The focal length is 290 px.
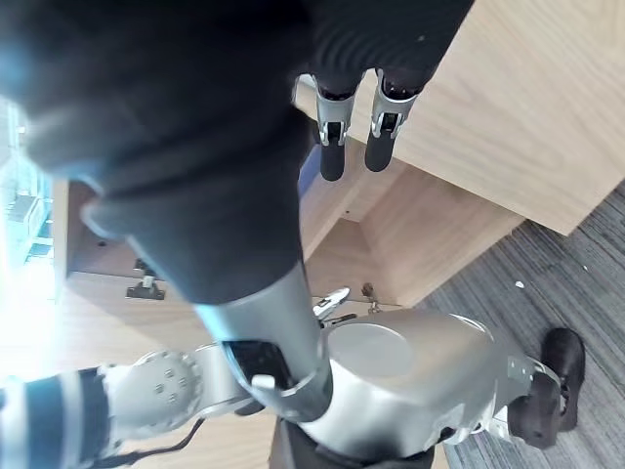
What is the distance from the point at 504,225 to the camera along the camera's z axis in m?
0.68

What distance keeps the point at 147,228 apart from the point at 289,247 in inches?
1.22

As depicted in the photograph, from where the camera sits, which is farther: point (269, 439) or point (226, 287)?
point (269, 439)

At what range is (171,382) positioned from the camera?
0.21m

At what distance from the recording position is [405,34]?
6.8 centimetres

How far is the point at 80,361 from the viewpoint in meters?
0.44

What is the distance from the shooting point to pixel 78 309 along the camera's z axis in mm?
470

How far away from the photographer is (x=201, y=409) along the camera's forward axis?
0.22m

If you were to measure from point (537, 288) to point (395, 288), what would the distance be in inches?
13.23

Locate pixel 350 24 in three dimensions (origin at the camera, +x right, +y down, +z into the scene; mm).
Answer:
(10, -46, 62)

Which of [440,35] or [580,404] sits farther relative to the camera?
[580,404]

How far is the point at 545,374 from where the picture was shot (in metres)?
0.40

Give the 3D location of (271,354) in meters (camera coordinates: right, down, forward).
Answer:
(-0.009, 0.032, 0.088)

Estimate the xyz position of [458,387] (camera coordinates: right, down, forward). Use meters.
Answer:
(0.105, 0.096, 0.202)

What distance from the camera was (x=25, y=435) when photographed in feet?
0.50

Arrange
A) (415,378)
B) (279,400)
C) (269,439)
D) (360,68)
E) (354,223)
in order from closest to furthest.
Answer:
(360,68), (279,400), (415,378), (269,439), (354,223)

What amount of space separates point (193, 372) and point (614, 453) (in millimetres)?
711

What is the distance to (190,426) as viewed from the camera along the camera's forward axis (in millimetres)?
466

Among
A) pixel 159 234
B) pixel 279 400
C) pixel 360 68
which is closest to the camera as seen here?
pixel 159 234

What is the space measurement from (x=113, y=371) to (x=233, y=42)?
22.3 cm

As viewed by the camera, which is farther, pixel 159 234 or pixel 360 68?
pixel 360 68

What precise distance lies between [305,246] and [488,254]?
18.31 inches

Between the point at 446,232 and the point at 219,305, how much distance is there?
0.79 metres
